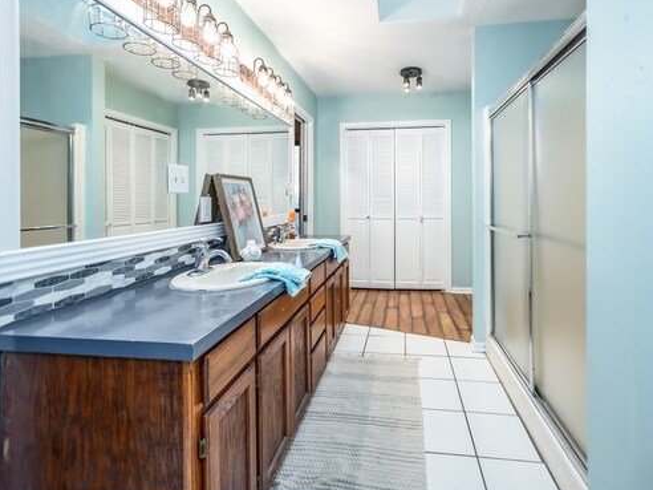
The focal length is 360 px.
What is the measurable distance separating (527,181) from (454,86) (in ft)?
8.98

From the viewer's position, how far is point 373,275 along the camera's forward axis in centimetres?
457

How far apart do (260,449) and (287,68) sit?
310cm

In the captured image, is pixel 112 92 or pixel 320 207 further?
pixel 320 207

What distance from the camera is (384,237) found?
14.8 ft

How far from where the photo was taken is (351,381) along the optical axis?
7.27 feet

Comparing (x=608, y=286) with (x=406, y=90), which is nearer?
(x=608, y=286)

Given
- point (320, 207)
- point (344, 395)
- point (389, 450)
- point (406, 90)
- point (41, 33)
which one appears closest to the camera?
point (41, 33)

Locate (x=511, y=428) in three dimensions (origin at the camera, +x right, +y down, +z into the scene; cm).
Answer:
(90, 88, 170)

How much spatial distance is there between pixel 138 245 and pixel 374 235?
3362mm

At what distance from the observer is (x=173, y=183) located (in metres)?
1.71

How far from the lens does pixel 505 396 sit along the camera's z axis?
1.99m

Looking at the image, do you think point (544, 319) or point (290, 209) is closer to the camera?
point (544, 319)

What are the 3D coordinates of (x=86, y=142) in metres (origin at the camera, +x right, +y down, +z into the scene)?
(-0.77, -0.34, 1.25)

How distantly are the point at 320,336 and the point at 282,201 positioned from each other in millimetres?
1329

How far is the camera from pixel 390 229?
447cm

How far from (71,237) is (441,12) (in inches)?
102

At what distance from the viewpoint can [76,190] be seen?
123 centimetres

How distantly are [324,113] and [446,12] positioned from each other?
2218 mm

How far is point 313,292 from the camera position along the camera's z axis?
1.97m

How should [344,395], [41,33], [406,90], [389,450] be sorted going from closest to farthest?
[41,33]
[389,450]
[344,395]
[406,90]

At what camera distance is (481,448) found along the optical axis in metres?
1.58

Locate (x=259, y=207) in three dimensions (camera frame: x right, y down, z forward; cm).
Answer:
(-44, -25, 250)
